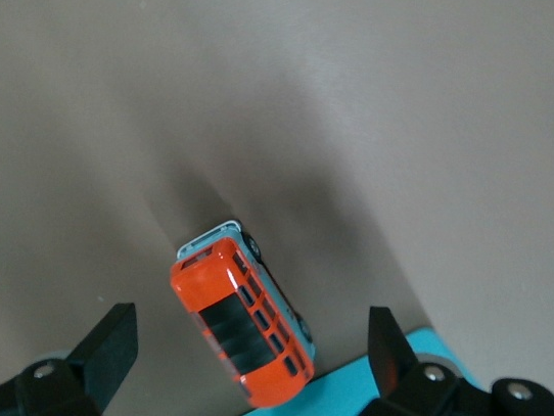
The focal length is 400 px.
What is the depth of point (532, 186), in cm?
27.3
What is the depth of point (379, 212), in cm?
27.9
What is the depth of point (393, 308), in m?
0.29
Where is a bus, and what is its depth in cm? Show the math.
Position in the image: (244, 332)
Edge pixels: (206, 341), (282, 293)
Apparent size = sqrt((282 - 206)^2 + (341 - 293)^2) = 90 px
Physical size: about 5.9 cm
Distance = focal length * physical size / apparent size = 400 * 5.9 / 90 = 26.2 cm
